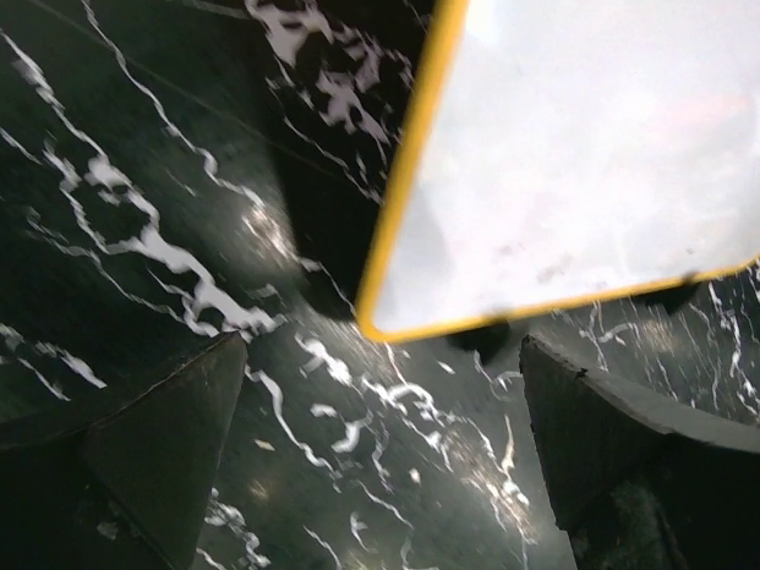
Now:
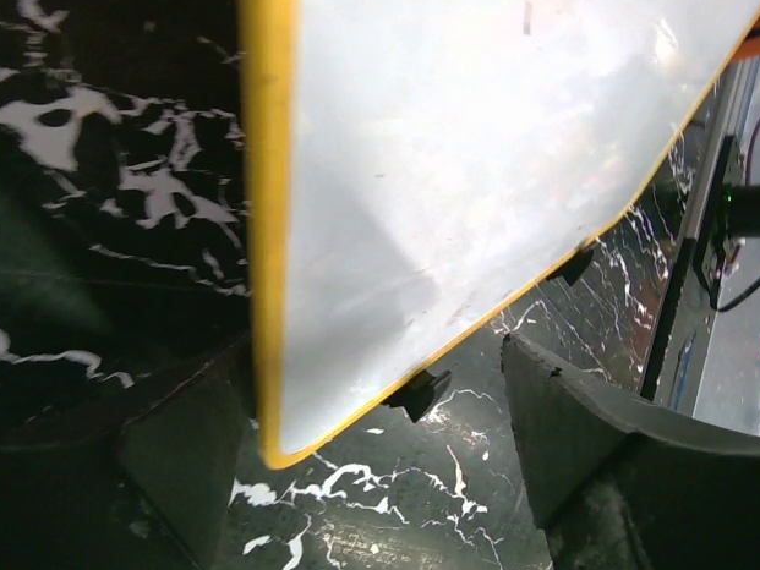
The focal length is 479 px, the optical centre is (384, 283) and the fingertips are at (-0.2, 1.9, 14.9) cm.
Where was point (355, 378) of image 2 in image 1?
[444, 286]
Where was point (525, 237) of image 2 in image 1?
[633, 228]
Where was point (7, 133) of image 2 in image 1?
[262, 26]
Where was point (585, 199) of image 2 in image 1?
[703, 216]
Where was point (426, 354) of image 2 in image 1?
[511, 301]
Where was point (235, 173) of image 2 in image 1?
[398, 105]
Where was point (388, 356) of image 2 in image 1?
[476, 278]
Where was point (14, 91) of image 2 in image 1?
out of view
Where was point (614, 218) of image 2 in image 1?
[732, 265]
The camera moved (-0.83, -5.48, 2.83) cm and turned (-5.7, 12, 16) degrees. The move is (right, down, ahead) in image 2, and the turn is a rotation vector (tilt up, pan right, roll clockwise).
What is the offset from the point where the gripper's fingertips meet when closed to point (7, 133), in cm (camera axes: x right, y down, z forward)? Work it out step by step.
In image 1: (262, 26)
Lens distortion: small
Corrected for the turn = (262, 26) rotated by (5.7, -12, -16) degrees = (49, -2)
Parallax in y = -2 - 133 = -135 px
Pixels from centre = -2 - 283 = -285 px
Depth = (focal length * move down - pixels from centre * move ahead) / parallax = (479 * (-5.48) - (-285) * 2.83) / (-135) = (-2624.92 - (-806.55)) / (-135) = -1818.37 / (-135) = 13.5 cm
Right of the camera ~ -10.8 cm
Down from the camera ~ -4.2 cm
Offset = (right, down, depth) - fingertips = (-10.8, -4.2, 13.5) - (-0.2, 1.9, 14.9) = (-10.6, -6.1, -1.4) cm
Between the fingers? no
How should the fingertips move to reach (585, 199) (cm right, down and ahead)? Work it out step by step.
In image 1: (703, 216)
Lens distortion: small
Corrected for the turn = (703, 216) rotated by (5.7, -12, -16) degrees = (548, 110)
Parallax in y = 110 - 199 = -89 px
Pixels from centre = 110 - 283 = -173 px
Depth = (focal length * move down - pixels from centre * move ahead) / parallax = (479 * (-5.48) - (-173) * 2.83) / (-89) = (-2624.92 - (-489.59)) / (-89) = -2135.33 / (-89) = 24.0 cm
Right of the camera = (x - centre x) * depth / focal length = (585 - 384) * 24.0 / 479 = 10.1 cm
Down from the camera = (y - centre y) * depth / focal length = (199 - 283) * 24.0 / 479 = -4.2 cm
Offset = (right, down, depth) - fingertips = (10.1, -4.2, 24.0) - (-0.2, 1.9, 14.9) = (10.3, -6.1, 9.1) cm
Between the fingers? no
